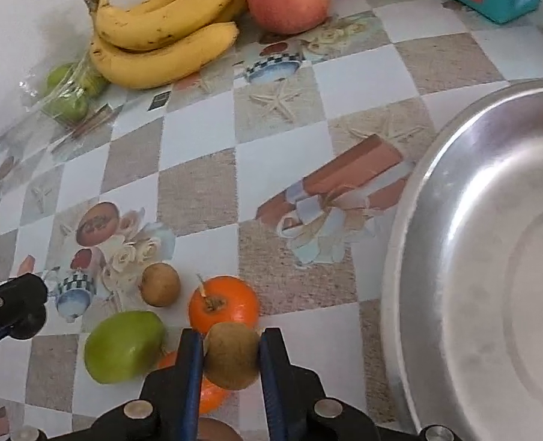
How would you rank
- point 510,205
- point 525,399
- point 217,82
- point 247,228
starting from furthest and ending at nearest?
point 217,82 > point 247,228 > point 510,205 > point 525,399

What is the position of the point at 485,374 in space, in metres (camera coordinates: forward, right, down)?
(0.139, 0.101, 0.067)

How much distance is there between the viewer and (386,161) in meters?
0.209

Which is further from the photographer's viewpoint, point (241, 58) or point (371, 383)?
point (241, 58)

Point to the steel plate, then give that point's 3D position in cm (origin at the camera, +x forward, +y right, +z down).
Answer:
(457, 205), at (17.1, 9.5, -0.9)

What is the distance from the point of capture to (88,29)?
0.403 m

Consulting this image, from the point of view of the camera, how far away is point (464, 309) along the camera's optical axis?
0.511 ft

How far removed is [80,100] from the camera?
364mm

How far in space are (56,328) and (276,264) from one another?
0.619 ft

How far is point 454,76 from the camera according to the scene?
0.712ft

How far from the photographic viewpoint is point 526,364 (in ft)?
0.435

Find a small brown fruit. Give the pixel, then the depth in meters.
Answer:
(230, 356), 0.116 meters

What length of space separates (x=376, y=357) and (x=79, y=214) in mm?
272

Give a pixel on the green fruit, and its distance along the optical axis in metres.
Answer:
(124, 346), 0.184 metres

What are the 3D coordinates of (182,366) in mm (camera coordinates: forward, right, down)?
(92, -24, 40)

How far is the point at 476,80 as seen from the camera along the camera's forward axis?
0.209m

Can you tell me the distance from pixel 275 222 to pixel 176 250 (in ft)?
0.229

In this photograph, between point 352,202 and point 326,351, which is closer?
point 326,351

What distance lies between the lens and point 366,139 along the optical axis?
0.725 feet

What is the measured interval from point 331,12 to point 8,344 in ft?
1.420
